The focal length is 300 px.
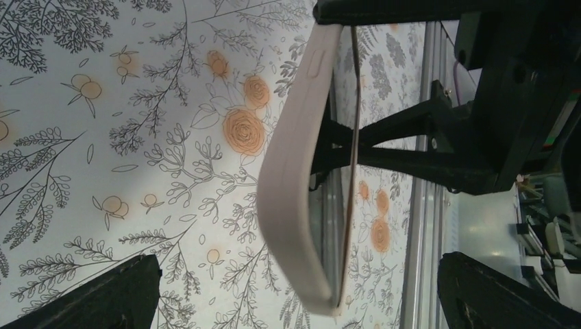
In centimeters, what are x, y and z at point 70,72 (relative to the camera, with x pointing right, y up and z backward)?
(-12.1, 5.0, -16.1)

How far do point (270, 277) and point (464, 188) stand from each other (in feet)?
0.48

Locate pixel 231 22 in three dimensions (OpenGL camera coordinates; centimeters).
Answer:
(-5.0, 11.9, -24.8)

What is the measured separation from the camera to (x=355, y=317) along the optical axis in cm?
28.1

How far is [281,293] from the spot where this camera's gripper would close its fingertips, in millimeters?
149

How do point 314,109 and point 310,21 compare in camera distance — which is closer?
point 314,109

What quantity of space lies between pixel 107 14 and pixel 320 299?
20.1 centimetres

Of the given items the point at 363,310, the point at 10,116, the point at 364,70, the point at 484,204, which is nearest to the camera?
the point at 10,116

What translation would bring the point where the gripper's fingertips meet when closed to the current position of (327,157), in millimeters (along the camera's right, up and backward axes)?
(17, 38, -57)

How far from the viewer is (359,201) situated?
0.32 metres

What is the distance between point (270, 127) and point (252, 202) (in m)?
0.07

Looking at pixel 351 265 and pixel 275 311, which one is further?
pixel 351 265

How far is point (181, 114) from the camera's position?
20.1cm

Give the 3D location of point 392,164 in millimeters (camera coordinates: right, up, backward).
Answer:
(54, -1, -160)

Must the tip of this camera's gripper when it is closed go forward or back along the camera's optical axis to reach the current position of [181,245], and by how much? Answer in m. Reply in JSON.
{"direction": "forward", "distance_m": 0.089}

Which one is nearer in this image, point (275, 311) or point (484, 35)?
point (484, 35)

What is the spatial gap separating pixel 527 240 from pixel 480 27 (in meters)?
0.86

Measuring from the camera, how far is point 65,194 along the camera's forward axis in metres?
0.15

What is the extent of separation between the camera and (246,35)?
25.6 centimetres

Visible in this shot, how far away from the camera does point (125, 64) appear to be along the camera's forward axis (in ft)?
0.60

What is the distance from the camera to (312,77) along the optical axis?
88mm

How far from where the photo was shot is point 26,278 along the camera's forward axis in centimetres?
13.4

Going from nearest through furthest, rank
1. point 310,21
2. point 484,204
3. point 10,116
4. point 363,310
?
point 10,116, point 363,310, point 310,21, point 484,204

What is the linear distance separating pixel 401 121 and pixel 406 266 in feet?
0.85

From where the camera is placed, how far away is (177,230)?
0.604 feet

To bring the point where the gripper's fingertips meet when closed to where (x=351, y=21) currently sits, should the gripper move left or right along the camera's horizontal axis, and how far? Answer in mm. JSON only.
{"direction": "right", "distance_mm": 21}

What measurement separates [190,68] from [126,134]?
68 mm
